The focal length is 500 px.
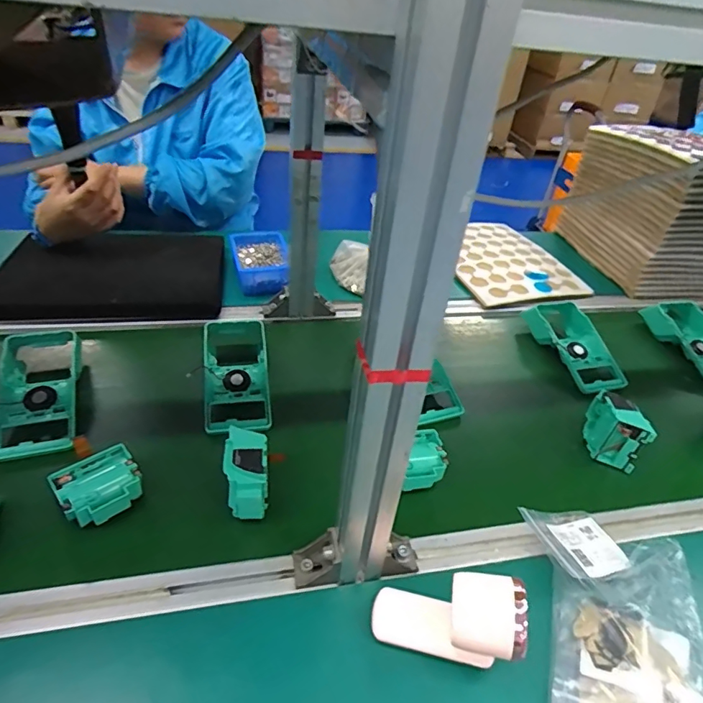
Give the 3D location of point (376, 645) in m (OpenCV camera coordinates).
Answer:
(0.021, 0.254, 0.429)

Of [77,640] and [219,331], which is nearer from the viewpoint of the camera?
[77,640]

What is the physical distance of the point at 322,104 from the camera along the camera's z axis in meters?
0.638

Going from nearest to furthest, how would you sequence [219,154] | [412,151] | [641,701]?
[412,151]
[641,701]
[219,154]

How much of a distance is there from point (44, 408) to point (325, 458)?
0.355m

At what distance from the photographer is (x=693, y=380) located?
779mm

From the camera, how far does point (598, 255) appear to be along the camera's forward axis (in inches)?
41.46

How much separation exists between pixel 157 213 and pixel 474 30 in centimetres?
98.7

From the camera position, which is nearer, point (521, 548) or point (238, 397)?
point (521, 548)

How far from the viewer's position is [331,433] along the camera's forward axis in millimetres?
577

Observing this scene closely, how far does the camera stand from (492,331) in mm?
838

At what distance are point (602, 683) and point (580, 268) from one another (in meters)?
0.898

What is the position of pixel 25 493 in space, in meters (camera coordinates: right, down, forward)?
(-0.349, 0.152, 0.531)

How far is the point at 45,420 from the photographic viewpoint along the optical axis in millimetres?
594

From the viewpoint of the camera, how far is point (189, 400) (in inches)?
26.50

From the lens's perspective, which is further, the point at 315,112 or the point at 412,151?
the point at 315,112

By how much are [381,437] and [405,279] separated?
0.128 m

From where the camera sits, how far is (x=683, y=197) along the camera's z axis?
2.798 ft

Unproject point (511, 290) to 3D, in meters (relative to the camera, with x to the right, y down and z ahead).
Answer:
(0.295, -0.113, 0.914)

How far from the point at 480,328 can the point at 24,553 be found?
2.271 ft

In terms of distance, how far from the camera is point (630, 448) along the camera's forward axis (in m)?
0.611

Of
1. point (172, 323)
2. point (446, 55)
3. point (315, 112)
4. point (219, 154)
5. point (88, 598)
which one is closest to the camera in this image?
point (446, 55)

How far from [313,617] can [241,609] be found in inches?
2.58
